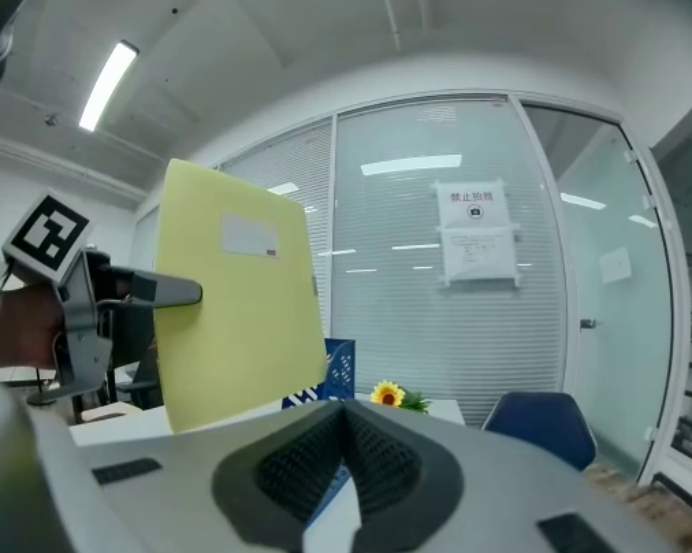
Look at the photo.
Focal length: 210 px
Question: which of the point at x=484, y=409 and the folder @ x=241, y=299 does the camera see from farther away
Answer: The point at x=484, y=409, I'd say.

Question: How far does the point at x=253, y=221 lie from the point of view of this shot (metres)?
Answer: Its depth is about 0.272 metres.

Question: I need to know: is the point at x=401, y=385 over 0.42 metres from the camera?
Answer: Yes

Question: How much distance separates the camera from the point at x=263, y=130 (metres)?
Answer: 1.450 metres or so.

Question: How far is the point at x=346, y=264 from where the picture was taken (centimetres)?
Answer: Close to 99.1 centimetres.

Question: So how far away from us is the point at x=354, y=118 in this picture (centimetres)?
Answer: Looks like 115.5 centimetres.

